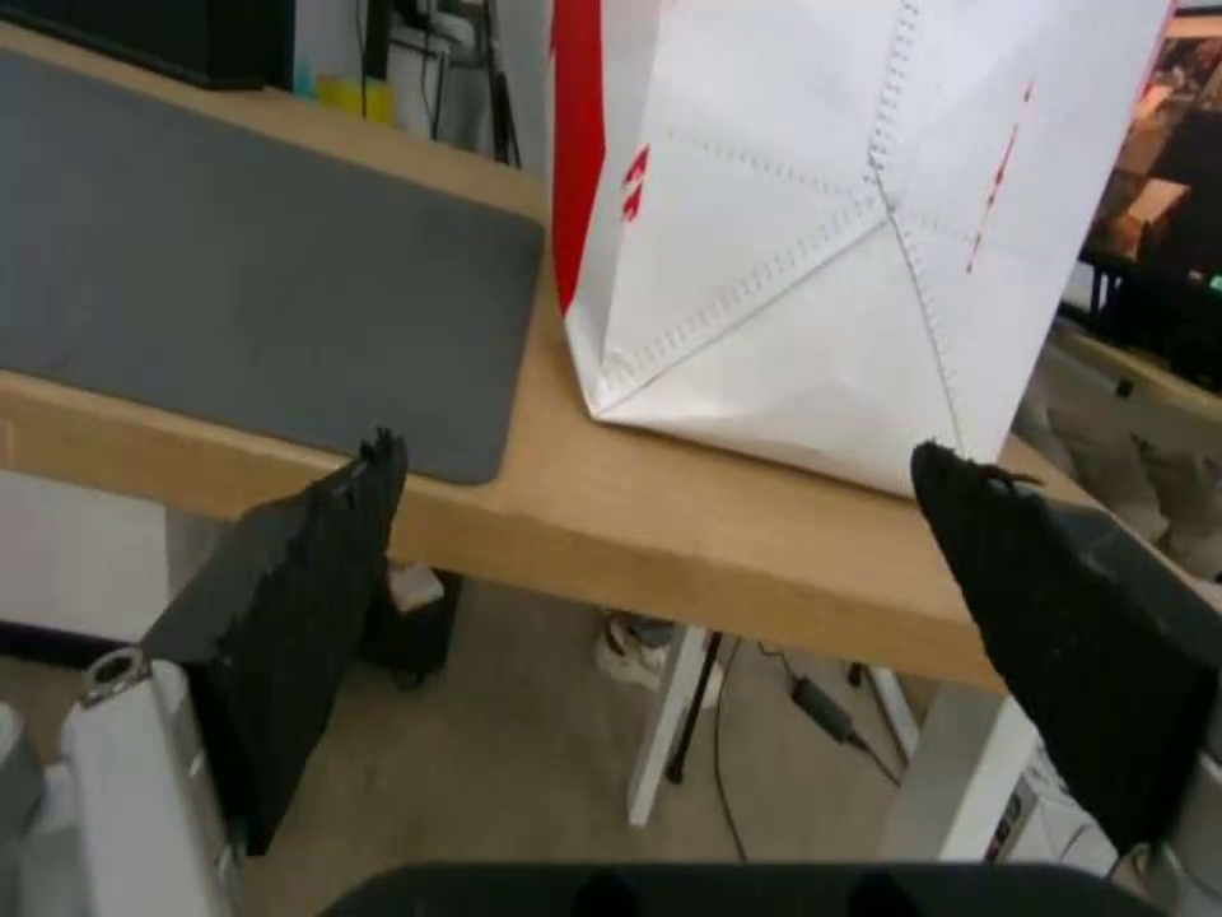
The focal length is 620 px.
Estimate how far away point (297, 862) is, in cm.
87.9
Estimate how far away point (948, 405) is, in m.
0.268
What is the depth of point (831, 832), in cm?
117.4
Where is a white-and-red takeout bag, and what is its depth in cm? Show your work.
Location: (816, 229)
Edge pixels: (553, 248), (1080, 248)
Apparent size = 1080 − 553 = 527 px
Physical size ≈ 22.6 cm
Distance from the camera = focal length × physical size ÷ apparent size = 620 × 22.6 ÷ 527 = 26.6 cm
